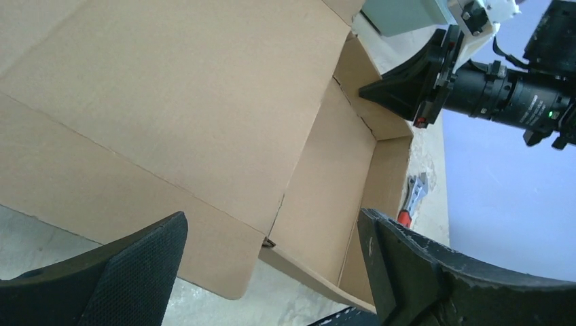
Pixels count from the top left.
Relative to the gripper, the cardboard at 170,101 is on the left.
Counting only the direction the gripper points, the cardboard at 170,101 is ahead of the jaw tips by 0.077 m.
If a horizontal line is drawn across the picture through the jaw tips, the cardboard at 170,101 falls above it.
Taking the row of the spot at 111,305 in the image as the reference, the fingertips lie above it.
